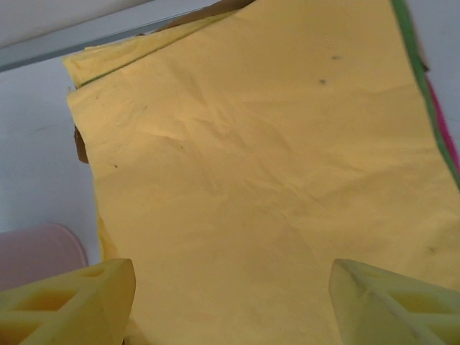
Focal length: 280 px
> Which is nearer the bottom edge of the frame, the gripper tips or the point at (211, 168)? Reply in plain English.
The gripper tips are nearer the bottom of the frame than the point at (211, 168).
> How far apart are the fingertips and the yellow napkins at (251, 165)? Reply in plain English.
Estimated at 0.078 m.
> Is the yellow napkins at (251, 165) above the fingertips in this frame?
Yes.
